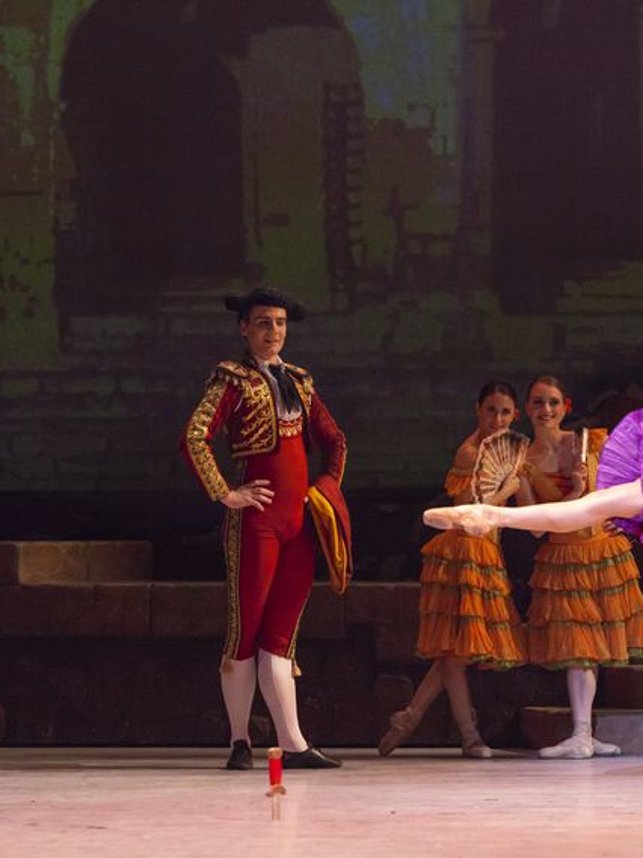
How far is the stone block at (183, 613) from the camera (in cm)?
1601.6
